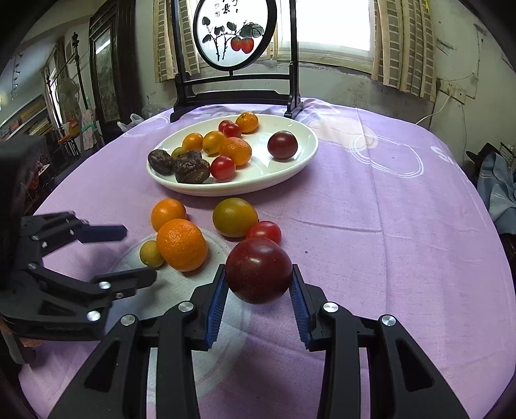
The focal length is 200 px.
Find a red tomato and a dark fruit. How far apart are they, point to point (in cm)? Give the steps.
Red tomato: pixel (264, 228), depth ≈ 16.5 cm
Dark fruit: pixel (258, 268), depth ≈ 9.6 cm
Offset in the image plane ≈ 1.7 cm
Depth offset = 16.5 − 9.6 = 6.9 cm
Distance = √(offset in the image plane² + depth offset²) = √(1.7² + 6.9²) = 7.1 cm
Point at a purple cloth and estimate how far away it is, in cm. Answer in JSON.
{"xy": [382, 221], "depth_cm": 19.0}
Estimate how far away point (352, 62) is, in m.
0.678
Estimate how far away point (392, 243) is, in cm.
16.9
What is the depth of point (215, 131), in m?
0.281
